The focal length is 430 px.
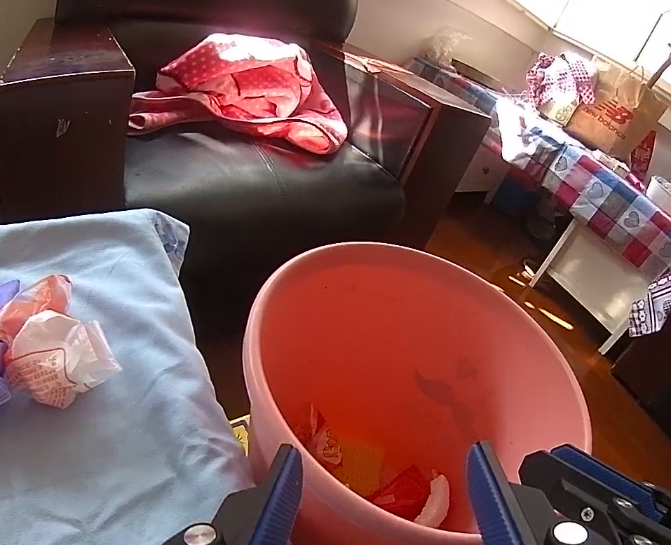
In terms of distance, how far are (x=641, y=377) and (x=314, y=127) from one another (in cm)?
120.5

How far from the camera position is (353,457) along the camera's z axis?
392 mm

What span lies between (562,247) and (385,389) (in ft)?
4.080

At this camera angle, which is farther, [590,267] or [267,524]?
[590,267]

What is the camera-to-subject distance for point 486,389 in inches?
13.10

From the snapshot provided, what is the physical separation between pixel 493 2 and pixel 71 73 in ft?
5.790

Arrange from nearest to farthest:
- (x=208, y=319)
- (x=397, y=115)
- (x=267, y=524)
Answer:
1. (x=267, y=524)
2. (x=208, y=319)
3. (x=397, y=115)

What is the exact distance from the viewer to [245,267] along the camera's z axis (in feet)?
2.348

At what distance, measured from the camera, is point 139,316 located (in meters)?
0.239

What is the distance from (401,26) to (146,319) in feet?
5.372

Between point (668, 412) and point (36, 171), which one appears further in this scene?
point (668, 412)

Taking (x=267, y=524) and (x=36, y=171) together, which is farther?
(x=36, y=171)

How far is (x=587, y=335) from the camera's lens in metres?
1.331

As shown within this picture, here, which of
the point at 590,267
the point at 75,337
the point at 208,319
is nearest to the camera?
the point at 75,337

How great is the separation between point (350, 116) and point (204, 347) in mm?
606

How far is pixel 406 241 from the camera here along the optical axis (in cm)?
100.2

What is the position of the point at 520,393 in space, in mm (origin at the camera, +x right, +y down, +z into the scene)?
(142, 91, 301)

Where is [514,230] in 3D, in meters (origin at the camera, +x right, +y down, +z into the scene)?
(0.802, -0.209, 1.840)

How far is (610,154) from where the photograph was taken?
1412 mm

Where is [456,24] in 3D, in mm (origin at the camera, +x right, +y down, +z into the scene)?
(467, -1088, 1585)

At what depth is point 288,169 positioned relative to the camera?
29.81 inches

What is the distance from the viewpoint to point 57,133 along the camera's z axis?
1.405 ft

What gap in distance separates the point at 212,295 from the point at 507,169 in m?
1.636
